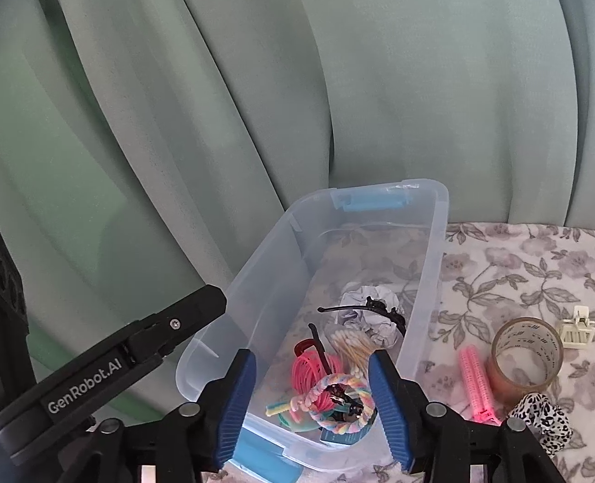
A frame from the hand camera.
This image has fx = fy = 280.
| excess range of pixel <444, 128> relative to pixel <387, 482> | 5.0 in |
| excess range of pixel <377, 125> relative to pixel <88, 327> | 4.5 in |
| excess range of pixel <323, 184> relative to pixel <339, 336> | 6.5 in |
